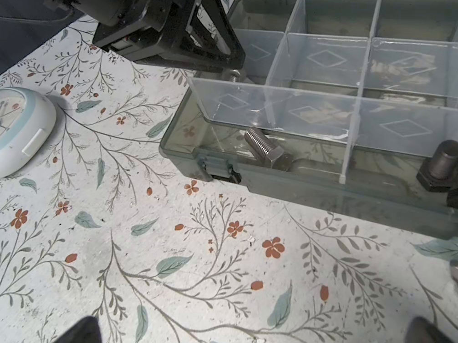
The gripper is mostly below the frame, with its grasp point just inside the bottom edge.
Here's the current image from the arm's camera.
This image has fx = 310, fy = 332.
Query: What's the horizontal offset of the grey-green plastic organizer case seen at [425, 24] from the tool tip in this view?
Result: About 15.5 centimeters right, I think.
Query: Should the arm shift up or down, in the image from its camera, to be aimed at the grey-green plastic organizer case?
Result: Up, as the camera sees it.
Query: Suppose you drive the end effector forward by 30 centimeters. Would you still come up short of the grey-green plastic organizer case?
Result: No.
